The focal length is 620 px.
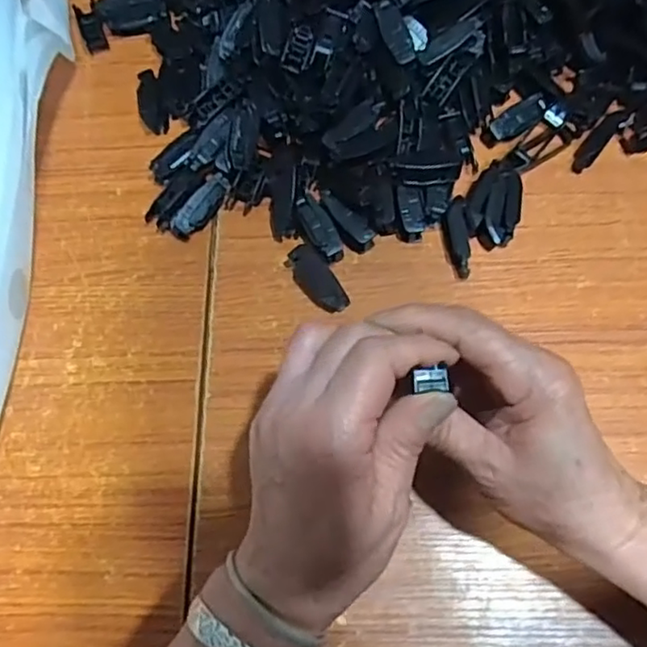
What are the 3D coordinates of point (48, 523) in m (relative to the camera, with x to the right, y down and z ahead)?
(-0.162, 0.117, 0.366)

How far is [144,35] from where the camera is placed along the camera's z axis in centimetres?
48.8

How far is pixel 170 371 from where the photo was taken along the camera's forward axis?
15.63 inches

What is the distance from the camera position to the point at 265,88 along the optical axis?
0.427 metres

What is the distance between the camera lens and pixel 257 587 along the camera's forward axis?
0.855ft

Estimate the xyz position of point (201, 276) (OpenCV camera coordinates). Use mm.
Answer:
(-82, -32, 420)

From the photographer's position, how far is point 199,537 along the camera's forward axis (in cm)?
36.0

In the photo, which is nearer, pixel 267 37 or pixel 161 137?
pixel 267 37

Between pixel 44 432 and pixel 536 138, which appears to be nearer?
pixel 44 432

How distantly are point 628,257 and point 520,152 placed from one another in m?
0.101

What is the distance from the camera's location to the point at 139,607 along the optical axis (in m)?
0.348

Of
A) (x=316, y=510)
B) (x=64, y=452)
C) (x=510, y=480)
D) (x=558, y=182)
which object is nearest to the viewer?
(x=316, y=510)

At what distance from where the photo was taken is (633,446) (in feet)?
1.196

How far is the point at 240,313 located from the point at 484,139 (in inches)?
8.36

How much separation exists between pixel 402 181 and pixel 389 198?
0.050ft

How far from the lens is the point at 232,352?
0.398 meters

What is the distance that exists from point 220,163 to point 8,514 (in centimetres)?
25.9

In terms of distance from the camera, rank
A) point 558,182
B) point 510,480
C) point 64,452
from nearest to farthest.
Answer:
point 510,480 < point 64,452 < point 558,182

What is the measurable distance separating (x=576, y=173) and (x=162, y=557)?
1.203ft

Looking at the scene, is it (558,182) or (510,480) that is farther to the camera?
(558,182)

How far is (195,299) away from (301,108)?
0.487 feet

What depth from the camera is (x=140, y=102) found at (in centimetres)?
46.2

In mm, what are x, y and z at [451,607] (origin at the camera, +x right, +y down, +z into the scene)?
(70, 155, 340)
